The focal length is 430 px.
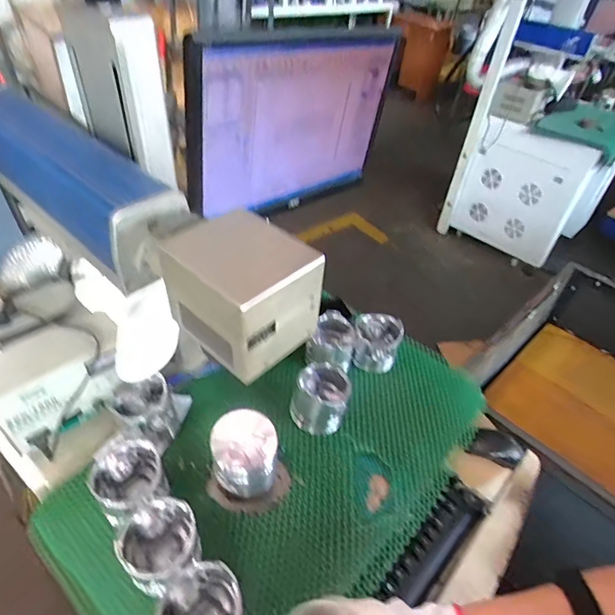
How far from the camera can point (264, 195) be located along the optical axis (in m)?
0.762

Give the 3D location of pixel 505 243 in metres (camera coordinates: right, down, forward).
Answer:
(1.103, -0.358, 2.408)

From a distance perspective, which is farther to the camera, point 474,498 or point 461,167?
point 461,167

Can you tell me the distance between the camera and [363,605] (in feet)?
1.318

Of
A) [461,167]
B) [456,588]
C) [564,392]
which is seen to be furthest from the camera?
[461,167]

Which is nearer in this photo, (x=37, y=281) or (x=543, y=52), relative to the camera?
(x=37, y=281)

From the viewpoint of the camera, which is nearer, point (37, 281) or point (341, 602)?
point (341, 602)

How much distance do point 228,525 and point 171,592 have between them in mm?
124

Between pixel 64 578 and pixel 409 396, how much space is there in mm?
596

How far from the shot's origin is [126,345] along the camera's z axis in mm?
655

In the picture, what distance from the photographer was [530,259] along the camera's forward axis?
2442 millimetres

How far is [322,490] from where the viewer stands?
65.2cm

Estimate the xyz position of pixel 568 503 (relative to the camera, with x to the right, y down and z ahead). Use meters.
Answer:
(0.499, 0.376, 0.826)

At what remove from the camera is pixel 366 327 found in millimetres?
862

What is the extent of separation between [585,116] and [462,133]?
0.593 meters

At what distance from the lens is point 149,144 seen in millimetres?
549

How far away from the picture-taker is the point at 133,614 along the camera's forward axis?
1.733 feet

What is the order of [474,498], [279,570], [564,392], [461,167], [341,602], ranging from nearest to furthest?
[341,602] < [279,570] < [474,498] < [564,392] < [461,167]

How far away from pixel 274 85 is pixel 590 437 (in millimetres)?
1112

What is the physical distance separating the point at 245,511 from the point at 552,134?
2.016 m

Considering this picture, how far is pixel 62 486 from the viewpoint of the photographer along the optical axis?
639mm

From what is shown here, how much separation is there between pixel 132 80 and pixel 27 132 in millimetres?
157

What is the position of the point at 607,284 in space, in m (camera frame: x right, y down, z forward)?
(0.865, -0.067, 1.245)
